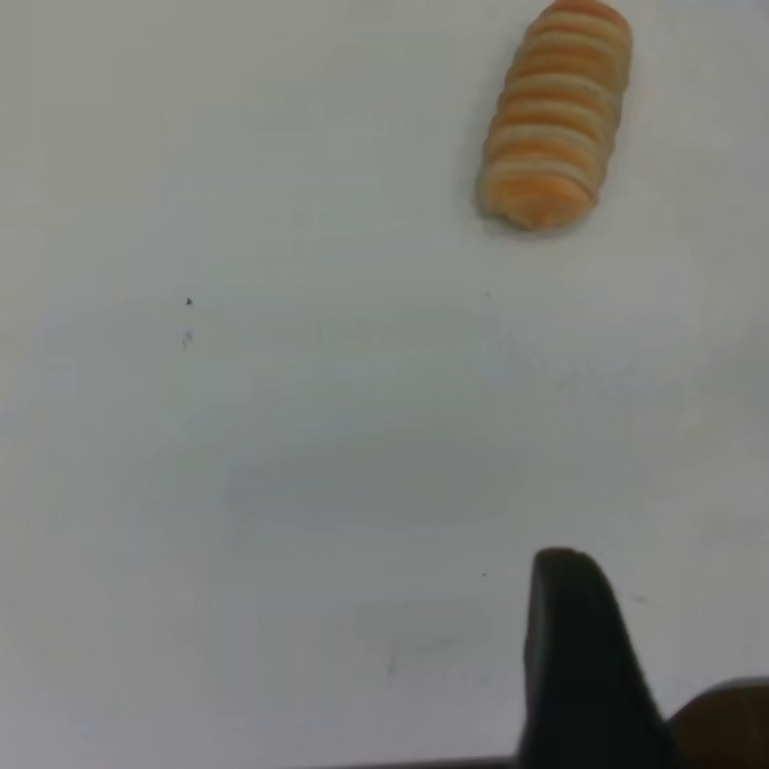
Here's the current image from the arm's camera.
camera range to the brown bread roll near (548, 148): 49.8 cm
